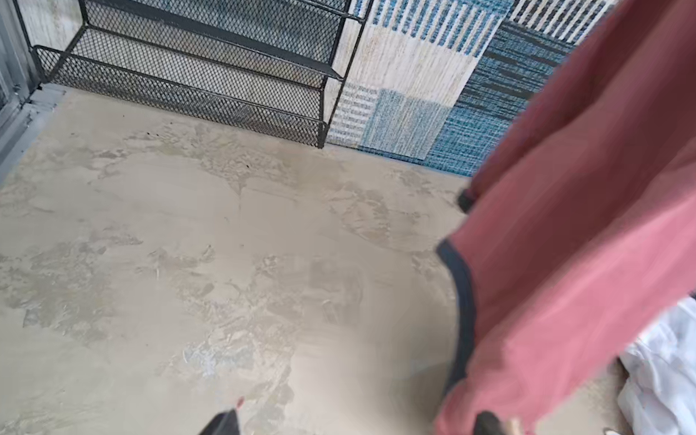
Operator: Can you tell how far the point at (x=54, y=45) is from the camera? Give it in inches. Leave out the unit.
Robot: 19.8
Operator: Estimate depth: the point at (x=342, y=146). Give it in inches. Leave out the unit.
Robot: 26.5
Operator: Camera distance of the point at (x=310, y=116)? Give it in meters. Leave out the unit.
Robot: 0.534
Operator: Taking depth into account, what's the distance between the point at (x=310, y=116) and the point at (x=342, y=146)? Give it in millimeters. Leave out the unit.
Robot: 146
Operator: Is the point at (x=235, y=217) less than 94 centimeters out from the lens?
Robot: Yep
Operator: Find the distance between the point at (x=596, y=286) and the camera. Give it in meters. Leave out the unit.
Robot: 0.201
